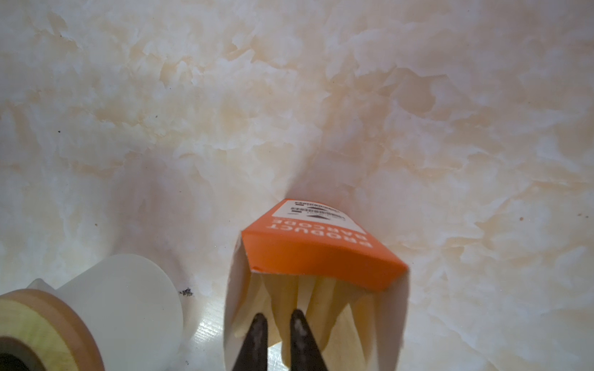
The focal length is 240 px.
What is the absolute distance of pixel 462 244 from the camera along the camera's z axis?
179mm

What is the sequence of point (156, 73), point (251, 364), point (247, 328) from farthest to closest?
point (156, 73), point (247, 328), point (251, 364)

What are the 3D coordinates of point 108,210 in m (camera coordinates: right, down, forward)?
(-0.179, 0.022, 0.215)

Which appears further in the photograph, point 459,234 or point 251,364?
point 459,234

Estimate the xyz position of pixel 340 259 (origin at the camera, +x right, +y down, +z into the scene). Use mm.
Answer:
(13, 22, 78)

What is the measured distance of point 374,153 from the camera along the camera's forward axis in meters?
0.185

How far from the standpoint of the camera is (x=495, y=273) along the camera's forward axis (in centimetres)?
17.6

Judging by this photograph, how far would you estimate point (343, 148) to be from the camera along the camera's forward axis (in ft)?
0.615

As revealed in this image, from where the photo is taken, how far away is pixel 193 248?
20.5 cm

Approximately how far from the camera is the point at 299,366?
0.067 meters

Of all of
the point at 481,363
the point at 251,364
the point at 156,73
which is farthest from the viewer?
the point at 156,73

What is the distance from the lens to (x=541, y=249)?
0.567 ft

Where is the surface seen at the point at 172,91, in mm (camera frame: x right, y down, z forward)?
(-111, -77, 205)

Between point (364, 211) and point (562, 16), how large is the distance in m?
0.168

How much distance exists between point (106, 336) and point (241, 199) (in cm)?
11.6

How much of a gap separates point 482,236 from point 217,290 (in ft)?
0.667

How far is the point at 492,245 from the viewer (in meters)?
0.176

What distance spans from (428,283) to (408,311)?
2.4cm

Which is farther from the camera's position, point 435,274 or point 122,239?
point 122,239

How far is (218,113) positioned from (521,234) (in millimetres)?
233

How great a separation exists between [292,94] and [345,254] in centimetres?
14.5

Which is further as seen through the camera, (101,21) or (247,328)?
(101,21)

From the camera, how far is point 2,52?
22.9cm
